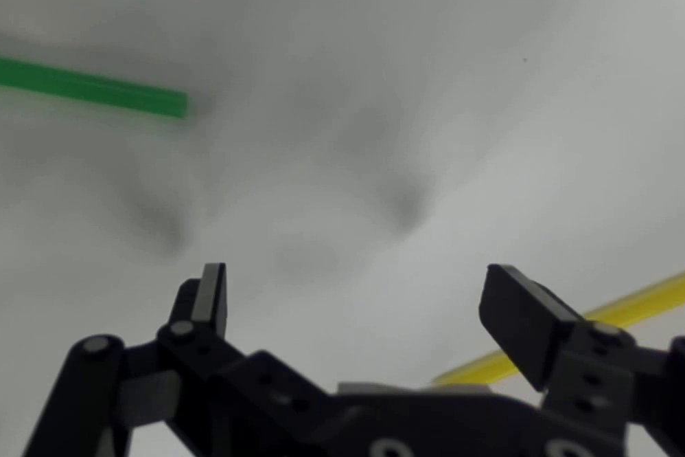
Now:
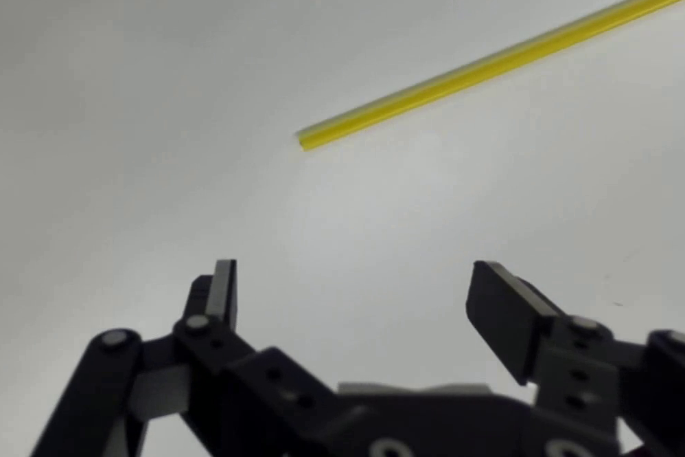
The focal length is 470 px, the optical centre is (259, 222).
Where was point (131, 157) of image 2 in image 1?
hidden
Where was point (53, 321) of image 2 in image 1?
out of view
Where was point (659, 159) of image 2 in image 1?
out of view
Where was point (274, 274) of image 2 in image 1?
out of view
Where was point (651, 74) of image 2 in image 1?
out of view
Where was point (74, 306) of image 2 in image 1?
out of view
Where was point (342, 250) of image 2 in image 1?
out of view
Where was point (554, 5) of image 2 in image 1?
out of view
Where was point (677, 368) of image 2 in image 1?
on the gripper
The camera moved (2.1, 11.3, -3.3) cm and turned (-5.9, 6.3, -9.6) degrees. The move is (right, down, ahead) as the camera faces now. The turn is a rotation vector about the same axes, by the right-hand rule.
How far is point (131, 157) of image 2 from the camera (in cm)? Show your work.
In image 1: hidden, so can't triangulate
Estimated depth ≈ 26.2 cm
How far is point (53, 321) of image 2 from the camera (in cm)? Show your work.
In image 1: out of view, so can't triangulate
Estimated depth ≈ 32.1 cm
